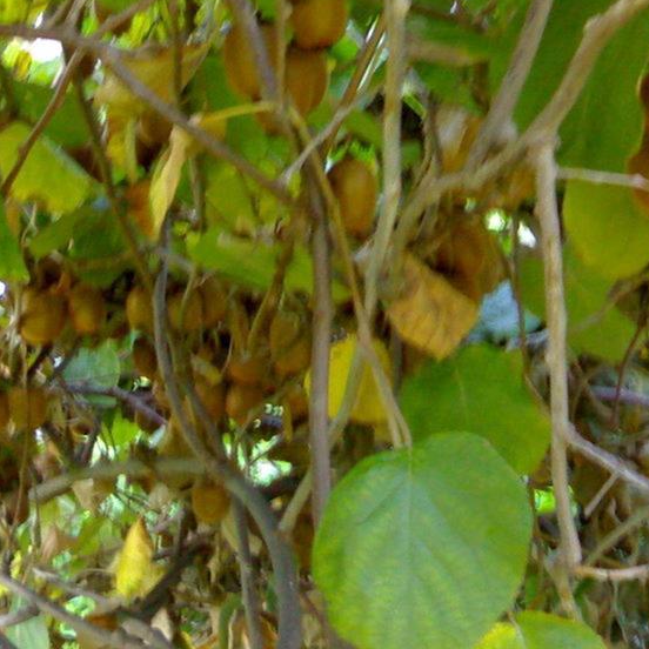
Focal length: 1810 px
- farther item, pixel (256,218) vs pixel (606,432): pixel (606,432)
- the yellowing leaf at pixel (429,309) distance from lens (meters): 1.21
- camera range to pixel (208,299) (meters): 1.54
